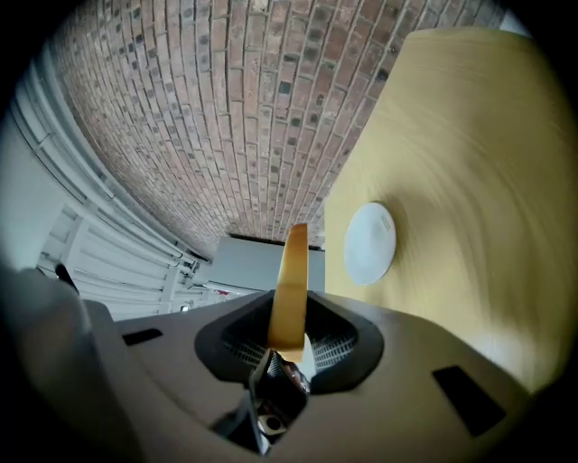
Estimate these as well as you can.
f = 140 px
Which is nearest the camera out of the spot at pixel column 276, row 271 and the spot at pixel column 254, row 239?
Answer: spot at pixel column 276, row 271
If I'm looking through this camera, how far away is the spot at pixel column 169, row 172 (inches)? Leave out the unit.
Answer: 28.0
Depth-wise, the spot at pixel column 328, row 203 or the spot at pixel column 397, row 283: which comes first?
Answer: spot at pixel column 397, row 283
